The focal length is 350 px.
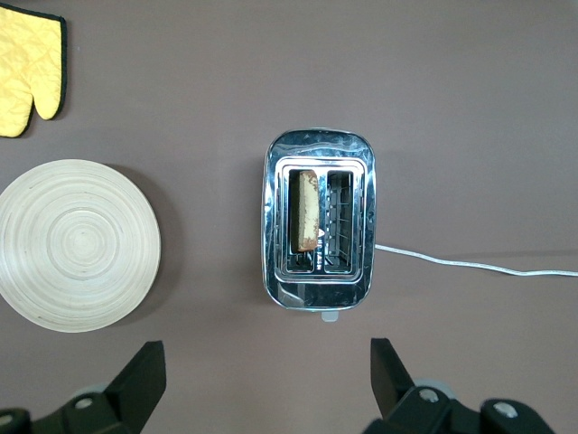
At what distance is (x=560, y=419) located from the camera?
68.2 cm

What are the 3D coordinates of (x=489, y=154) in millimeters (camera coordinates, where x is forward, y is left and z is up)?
(658, -375, 122)

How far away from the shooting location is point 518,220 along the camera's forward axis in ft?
2.177

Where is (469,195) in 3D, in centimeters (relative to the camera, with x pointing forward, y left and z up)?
(66.0, -33.8, 4.3)

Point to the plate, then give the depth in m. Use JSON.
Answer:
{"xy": [78, 243], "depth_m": 0.630}

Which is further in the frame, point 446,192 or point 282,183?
point 446,192

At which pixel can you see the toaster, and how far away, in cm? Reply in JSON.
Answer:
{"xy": [318, 220], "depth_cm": 44.1}

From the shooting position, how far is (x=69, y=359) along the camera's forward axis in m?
0.655

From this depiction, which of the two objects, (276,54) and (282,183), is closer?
(282,183)

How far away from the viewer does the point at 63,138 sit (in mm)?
638

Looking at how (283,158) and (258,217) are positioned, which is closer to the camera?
(283,158)

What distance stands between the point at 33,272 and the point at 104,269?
123 mm

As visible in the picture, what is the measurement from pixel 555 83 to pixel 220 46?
2.077 feet

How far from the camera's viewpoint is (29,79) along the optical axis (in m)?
0.613

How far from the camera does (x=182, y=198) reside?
2.126ft

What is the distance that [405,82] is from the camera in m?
0.649

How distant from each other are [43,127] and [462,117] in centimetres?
77.8

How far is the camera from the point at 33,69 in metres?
0.613

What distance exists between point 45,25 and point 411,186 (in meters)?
0.716
